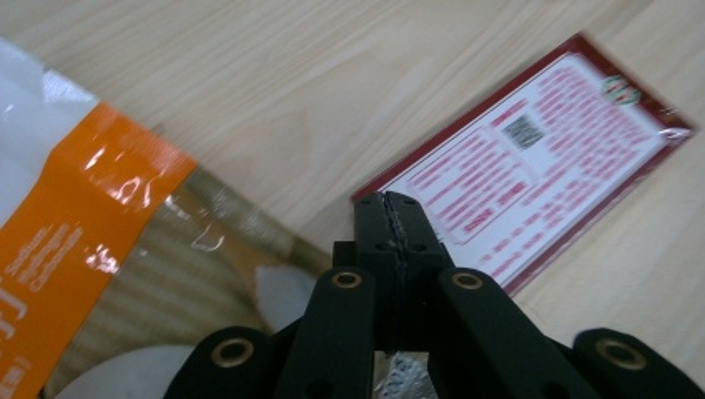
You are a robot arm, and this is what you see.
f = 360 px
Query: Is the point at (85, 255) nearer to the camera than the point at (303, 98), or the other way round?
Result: the point at (85, 255)
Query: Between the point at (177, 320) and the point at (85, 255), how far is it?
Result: about 3.4 centimeters
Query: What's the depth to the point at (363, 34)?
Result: about 17.6 centimeters
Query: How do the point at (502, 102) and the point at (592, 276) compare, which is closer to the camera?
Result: the point at (592, 276)
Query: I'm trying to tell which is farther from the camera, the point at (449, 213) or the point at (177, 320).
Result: the point at (449, 213)
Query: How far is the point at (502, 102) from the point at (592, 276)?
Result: about 8.3 centimeters
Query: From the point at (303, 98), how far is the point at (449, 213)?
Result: about 8.2 centimeters
